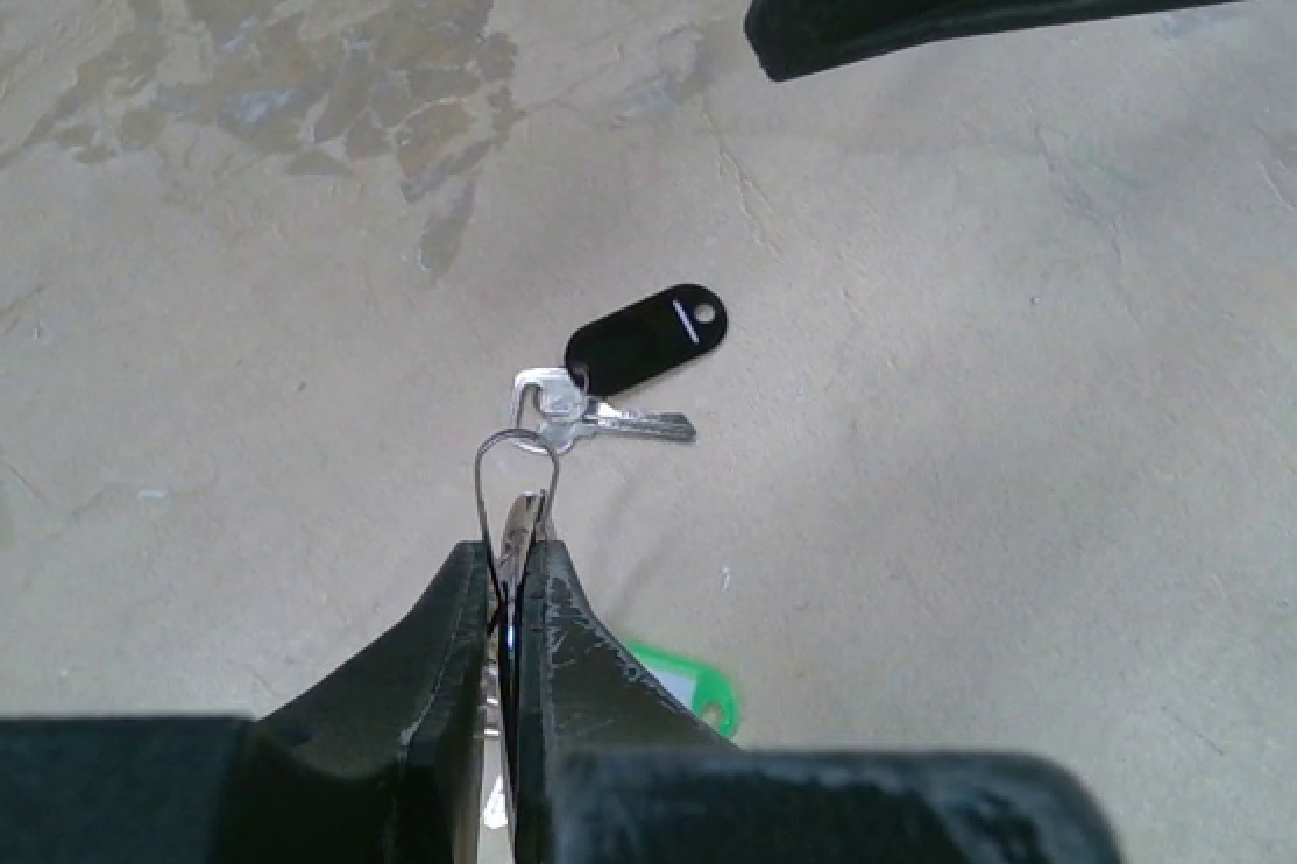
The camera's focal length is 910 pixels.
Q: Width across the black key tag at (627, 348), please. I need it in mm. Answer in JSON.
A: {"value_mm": 22}
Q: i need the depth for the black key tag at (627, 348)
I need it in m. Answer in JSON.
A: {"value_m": 0.259}
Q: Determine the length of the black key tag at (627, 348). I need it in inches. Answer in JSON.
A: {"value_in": 1.9}
